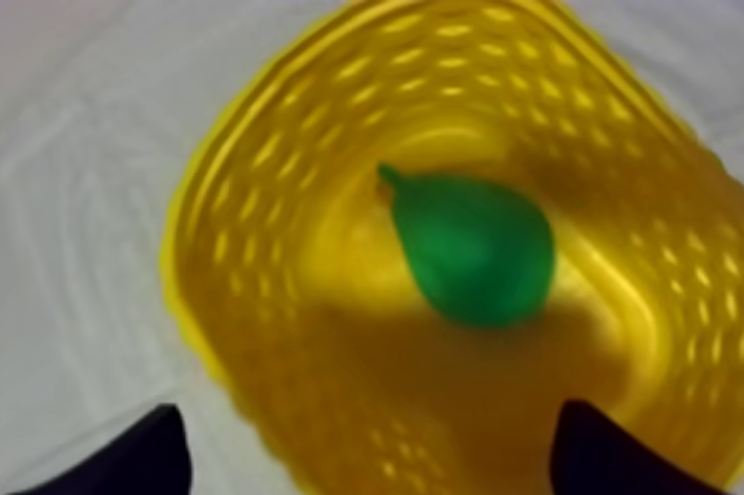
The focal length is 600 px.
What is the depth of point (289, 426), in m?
0.210
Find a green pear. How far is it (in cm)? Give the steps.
Pixel: (476, 245)
Opposite edges: (451, 319), (472, 177)
Span in the image = √((472 - 451)² + (319 - 177)²) = 144 px
Real span ≈ 6.9 cm
Depth = focal length × real span / span in the image = 600 × 6.9 / 144 = 28.8 cm
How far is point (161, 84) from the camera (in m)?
0.338
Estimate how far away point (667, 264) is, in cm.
24.1
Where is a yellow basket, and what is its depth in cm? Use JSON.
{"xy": [260, 201], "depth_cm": 25.8}
